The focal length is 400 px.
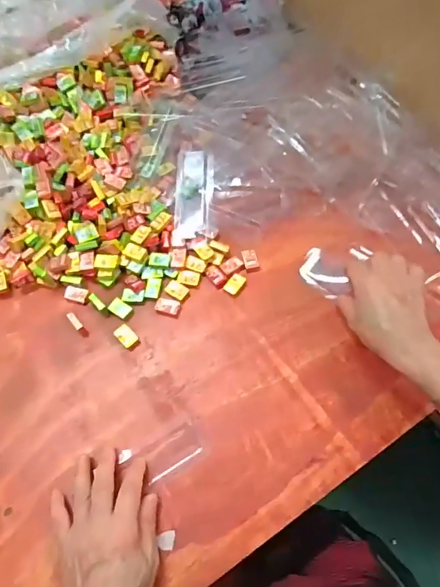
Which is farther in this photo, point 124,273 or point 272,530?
point 124,273

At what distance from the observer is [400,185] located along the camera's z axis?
1.644ft

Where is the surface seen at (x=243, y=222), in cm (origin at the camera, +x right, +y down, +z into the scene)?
(3.0, -9.0, 51.4)

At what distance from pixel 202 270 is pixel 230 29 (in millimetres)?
417

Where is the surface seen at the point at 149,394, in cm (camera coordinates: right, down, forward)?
(-7.3, 10.5, 42.0)

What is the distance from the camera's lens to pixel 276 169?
20.83 inches

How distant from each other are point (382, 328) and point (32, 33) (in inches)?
23.61

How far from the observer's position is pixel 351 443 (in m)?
0.390

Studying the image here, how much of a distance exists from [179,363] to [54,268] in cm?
18.6

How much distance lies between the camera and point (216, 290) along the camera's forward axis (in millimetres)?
476

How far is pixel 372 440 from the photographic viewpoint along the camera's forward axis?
1.279 ft

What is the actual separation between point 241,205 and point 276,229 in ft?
0.185

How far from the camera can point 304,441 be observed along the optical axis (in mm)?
393

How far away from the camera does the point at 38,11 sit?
1.823 ft

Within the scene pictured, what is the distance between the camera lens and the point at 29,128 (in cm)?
54.2

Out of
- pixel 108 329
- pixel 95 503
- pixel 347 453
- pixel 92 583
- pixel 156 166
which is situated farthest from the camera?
pixel 156 166

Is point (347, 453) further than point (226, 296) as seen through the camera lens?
No

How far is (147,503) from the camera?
1.191ft

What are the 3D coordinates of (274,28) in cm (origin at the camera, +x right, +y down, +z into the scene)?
(8.1, -39.3, 60.1)

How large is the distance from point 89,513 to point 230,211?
0.364m

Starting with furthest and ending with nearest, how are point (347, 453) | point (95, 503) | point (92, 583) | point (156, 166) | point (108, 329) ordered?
point (156, 166) > point (108, 329) > point (347, 453) > point (95, 503) > point (92, 583)

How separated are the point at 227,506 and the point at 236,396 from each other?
0.100 metres
